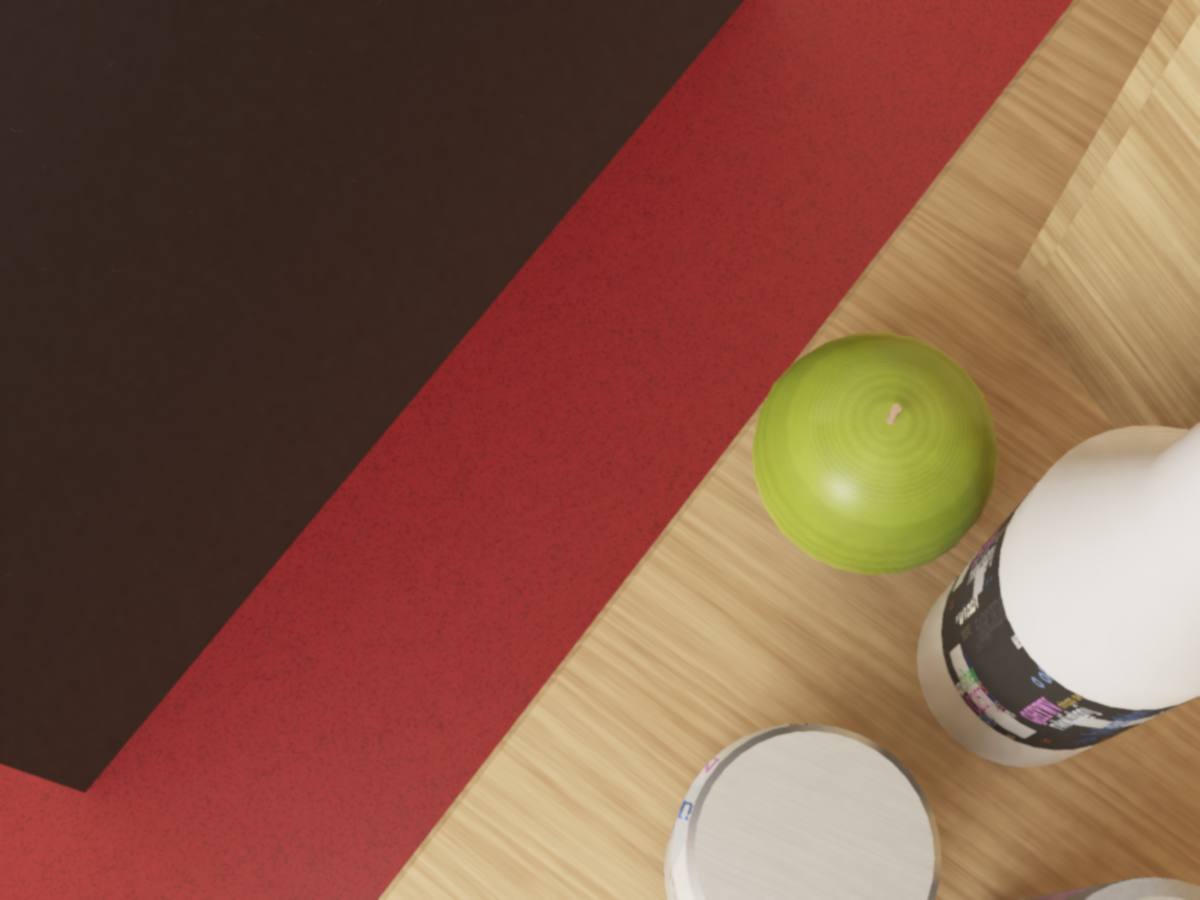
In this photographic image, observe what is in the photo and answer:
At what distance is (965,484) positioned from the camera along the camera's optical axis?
47.5 centimetres

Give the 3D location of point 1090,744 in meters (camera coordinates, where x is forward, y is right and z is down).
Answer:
(0.461, 0.129, 0.077)

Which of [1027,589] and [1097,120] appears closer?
[1027,589]

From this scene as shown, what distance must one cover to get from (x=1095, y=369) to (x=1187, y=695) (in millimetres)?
166

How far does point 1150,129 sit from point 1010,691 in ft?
0.461

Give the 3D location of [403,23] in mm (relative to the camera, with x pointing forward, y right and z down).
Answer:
(1009, -113, -245)

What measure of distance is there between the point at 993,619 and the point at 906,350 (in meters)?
0.096

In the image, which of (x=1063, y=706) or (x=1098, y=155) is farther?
(x=1098, y=155)

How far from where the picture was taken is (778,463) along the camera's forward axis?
48.2cm

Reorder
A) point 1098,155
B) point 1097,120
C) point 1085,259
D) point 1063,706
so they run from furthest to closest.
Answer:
point 1097,120 → point 1085,259 → point 1098,155 → point 1063,706

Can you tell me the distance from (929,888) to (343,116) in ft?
2.348

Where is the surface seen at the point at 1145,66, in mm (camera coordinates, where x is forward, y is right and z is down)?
(418, 130, -91)

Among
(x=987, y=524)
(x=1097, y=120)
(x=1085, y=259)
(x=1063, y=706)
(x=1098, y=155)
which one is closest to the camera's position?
(x=1063, y=706)

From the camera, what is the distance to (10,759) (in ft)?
3.932

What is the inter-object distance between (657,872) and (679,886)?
76 millimetres

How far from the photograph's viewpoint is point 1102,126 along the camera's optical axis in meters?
0.451

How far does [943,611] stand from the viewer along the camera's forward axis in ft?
1.569

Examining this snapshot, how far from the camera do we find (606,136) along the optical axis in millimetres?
1475

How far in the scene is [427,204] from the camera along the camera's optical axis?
121.9 centimetres

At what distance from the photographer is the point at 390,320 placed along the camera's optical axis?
1.302m

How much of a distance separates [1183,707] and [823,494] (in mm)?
132

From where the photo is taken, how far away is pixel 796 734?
41.5cm
